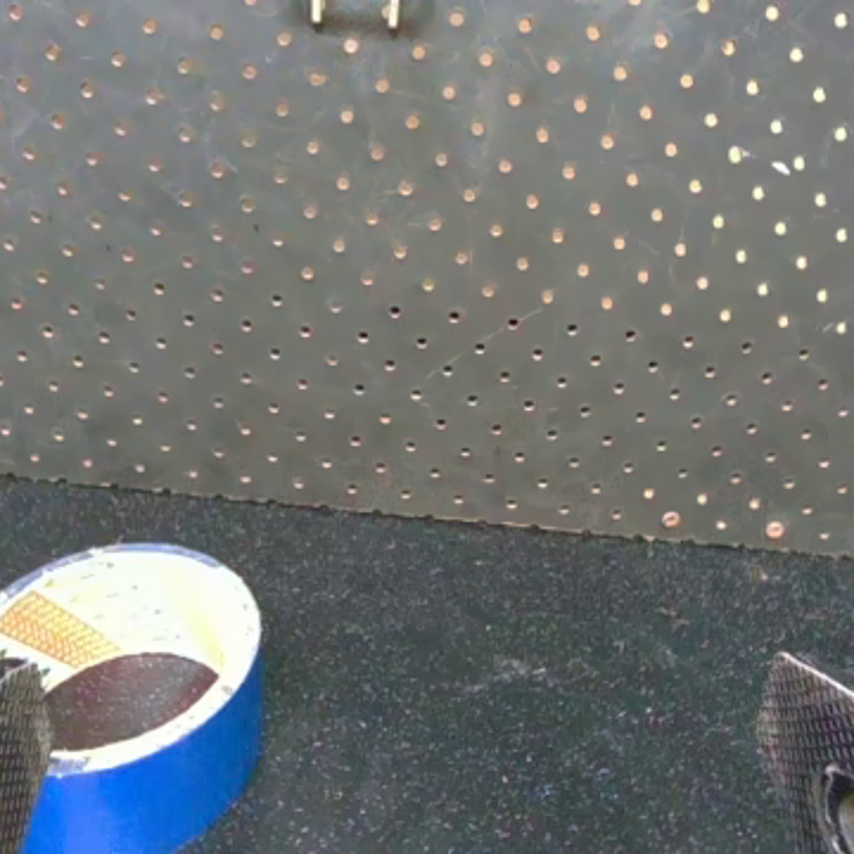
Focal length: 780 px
- How far does the TCP still need to travel forward to reach the level of the tape roll located at (107, 689)? Measure in centimeters. Digits only.
= 12.6
- Does aligning the hand with the tape roll located at (107, 689) involve moving right? Yes or no?
= no
- In the gripper frame, what's the up/down move from the current aim to the tape roll located at (107, 689)? Measure in centimeters.
= down 13.8
